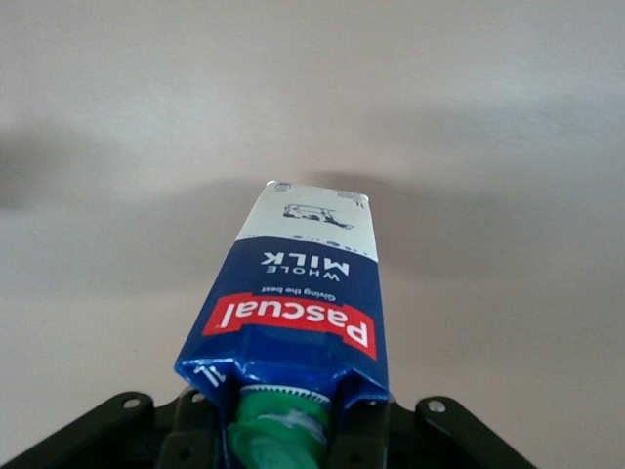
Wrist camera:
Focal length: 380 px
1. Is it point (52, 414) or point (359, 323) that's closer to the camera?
Point (359, 323).
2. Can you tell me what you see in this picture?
My black gripper is at a blue and white Pascual whole milk carton with a green cap, against a plain pale surface.
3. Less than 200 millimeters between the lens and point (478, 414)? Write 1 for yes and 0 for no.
0
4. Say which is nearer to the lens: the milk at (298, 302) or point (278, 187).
The milk at (298, 302).
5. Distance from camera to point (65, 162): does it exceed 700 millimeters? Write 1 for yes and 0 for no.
0
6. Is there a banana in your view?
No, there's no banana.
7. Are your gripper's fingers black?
Yes, the gripper fingers at the bottom of the view are black.
